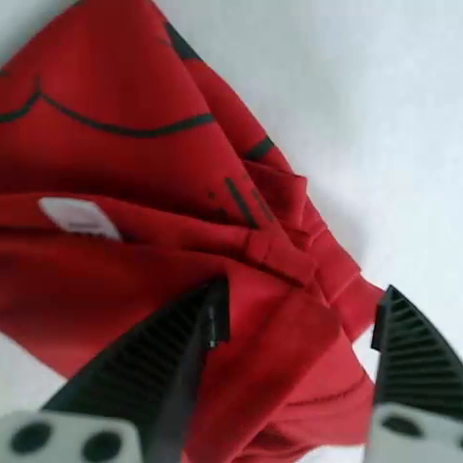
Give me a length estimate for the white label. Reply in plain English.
around 0.8 inches

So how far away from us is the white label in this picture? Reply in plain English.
Close to 5.2 inches.

